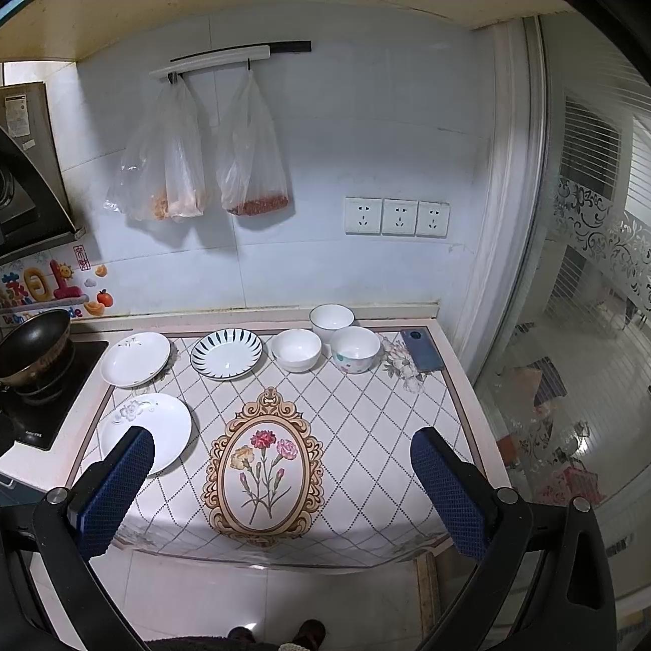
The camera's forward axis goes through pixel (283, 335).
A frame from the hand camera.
Input: Where in 3D space is the grey flower, relative to the camera? Use the camera axes x right, y down, z forward and give the answer in inches.
Output: (-13.9, 6.2, 24.9)
Input: Estimate the offset from the camera to the phone in inches, expressed along x right, y down, z forward.
Output: (14.1, 0.8, 29.6)
